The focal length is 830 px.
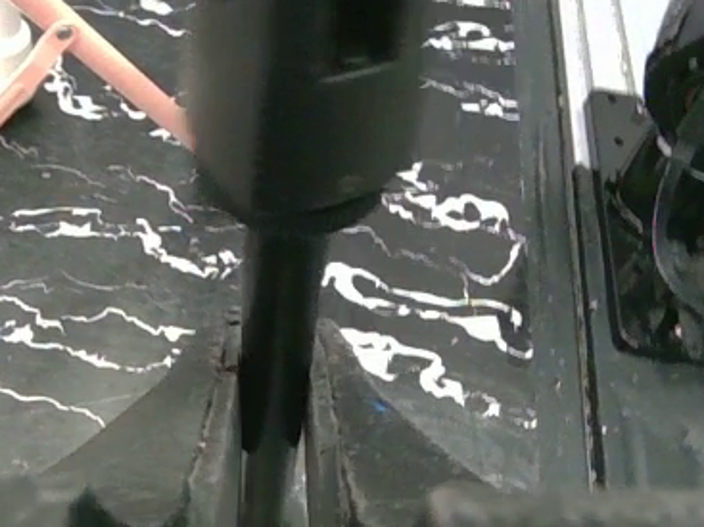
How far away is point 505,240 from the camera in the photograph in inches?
18.42

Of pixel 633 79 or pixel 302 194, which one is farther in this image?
pixel 633 79

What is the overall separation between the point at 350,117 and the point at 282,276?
0.027 m

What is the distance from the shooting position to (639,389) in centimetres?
42.6

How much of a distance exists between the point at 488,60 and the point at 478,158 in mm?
97

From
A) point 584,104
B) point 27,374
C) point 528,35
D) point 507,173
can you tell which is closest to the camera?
point 27,374

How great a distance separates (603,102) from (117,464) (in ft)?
1.710

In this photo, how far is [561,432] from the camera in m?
0.403

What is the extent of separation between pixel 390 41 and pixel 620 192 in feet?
1.433

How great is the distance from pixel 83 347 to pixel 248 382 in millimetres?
284

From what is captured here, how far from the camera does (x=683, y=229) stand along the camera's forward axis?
463mm

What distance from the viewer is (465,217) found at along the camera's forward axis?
47.3 cm

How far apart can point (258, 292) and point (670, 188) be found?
370 millimetres

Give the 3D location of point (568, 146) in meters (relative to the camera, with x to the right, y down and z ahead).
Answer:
(0.135, -0.074, 0.530)

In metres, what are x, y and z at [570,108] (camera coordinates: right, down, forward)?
(0.142, -0.102, 0.551)

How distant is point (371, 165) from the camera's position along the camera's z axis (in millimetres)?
89

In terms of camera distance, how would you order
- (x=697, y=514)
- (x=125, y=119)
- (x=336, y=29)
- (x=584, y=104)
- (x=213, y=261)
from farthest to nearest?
1. (x=584, y=104)
2. (x=125, y=119)
3. (x=213, y=261)
4. (x=336, y=29)
5. (x=697, y=514)

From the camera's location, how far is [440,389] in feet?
1.317

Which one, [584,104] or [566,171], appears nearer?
[566,171]

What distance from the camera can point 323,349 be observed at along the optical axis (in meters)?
0.122

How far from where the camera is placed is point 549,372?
42.2 cm

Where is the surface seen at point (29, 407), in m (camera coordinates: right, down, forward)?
(-0.141, 0.063, 0.355)

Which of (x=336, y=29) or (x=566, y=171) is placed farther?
(x=566, y=171)
